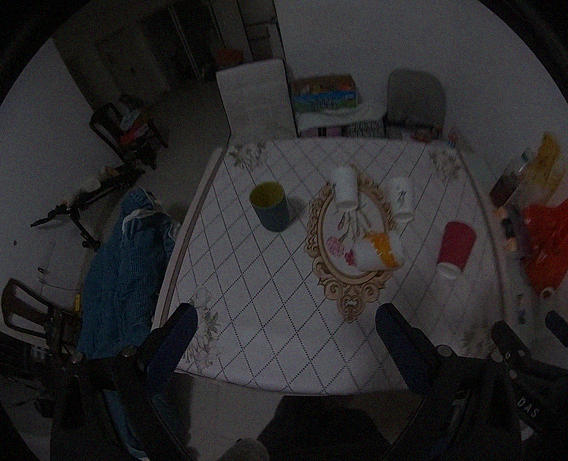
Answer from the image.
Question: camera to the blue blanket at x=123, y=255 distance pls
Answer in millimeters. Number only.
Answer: 830

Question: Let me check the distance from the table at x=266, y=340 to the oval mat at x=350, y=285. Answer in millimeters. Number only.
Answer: 206

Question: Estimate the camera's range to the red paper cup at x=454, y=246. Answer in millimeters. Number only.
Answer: 363

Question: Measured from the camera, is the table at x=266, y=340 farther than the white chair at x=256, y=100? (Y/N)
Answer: N

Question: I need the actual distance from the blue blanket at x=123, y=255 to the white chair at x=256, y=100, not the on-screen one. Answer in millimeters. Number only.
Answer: 1123

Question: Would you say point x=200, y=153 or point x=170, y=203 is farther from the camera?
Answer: point x=200, y=153

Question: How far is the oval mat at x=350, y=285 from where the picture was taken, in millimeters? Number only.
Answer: 436

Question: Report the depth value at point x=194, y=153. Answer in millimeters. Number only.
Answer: 1949

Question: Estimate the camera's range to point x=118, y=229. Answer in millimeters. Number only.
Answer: 955

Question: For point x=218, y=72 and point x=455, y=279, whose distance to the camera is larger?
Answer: point x=218, y=72

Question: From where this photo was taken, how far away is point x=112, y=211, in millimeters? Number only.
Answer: 1779

